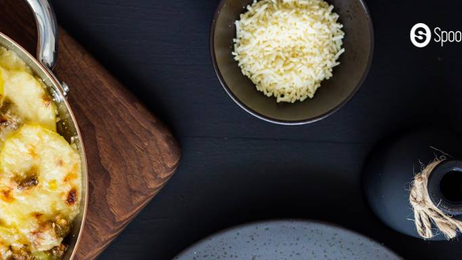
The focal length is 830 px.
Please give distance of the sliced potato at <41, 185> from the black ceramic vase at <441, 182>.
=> 24.5 cm
